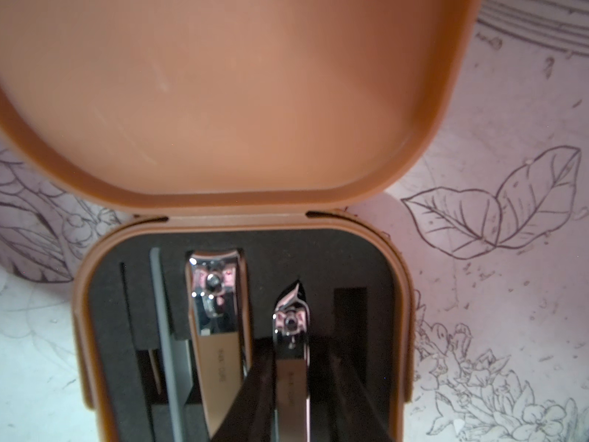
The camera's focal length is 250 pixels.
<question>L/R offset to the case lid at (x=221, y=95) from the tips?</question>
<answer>0.020 meters left</answer>
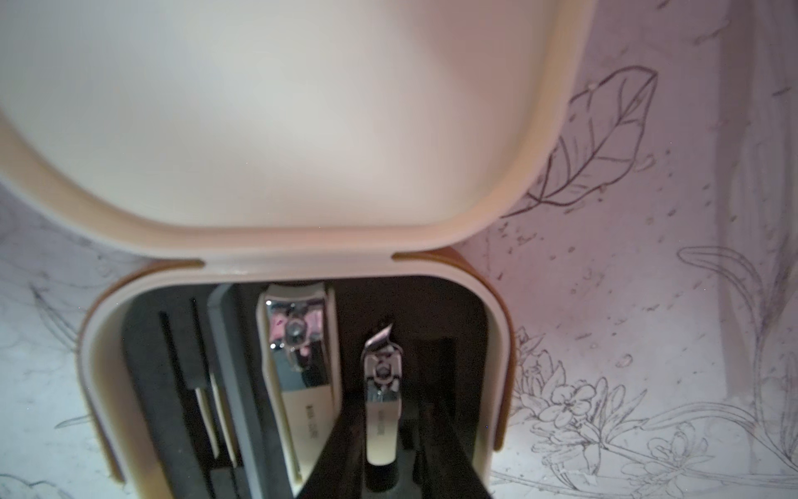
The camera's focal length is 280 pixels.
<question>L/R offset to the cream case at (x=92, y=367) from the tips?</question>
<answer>0.070 meters left</answer>
